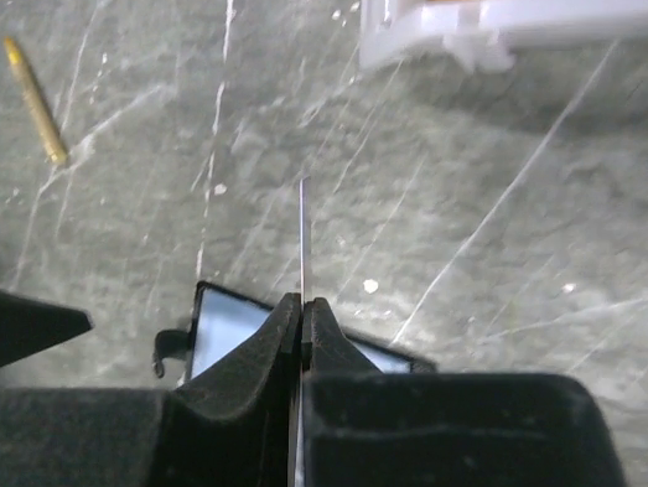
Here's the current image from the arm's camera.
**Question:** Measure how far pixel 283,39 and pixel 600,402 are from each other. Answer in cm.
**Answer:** ~24.6 centimeters

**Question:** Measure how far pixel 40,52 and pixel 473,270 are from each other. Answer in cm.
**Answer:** ~34.4 centimeters

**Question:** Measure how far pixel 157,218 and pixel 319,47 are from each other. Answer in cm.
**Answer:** ~15.6 centimeters

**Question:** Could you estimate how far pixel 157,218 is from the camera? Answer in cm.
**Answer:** ~32.9 centimeters

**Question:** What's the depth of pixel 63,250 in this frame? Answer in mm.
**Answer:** ~376 millimeters

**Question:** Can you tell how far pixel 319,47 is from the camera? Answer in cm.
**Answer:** ~26.3 centimeters

